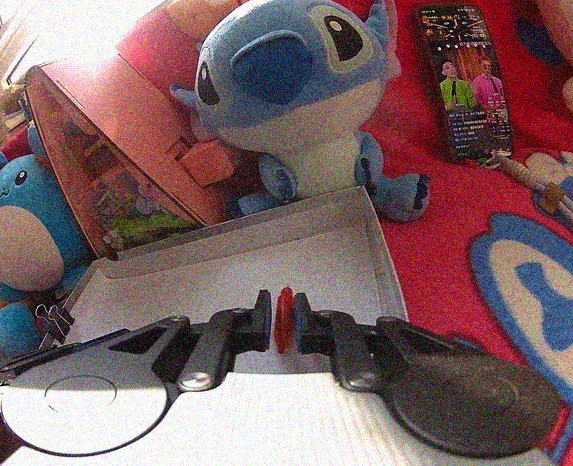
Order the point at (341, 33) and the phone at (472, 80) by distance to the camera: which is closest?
The point at (341, 33).
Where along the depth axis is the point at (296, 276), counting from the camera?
Approx. 193 mm.
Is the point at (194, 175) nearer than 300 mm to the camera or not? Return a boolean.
True
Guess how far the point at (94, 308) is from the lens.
Approx. 246 mm.
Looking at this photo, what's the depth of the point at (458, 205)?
Approx. 190 mm.
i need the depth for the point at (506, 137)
Approx. 206 mm.
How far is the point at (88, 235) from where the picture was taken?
Approx. 261 mm.
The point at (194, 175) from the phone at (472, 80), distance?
Approx. 276 mm.
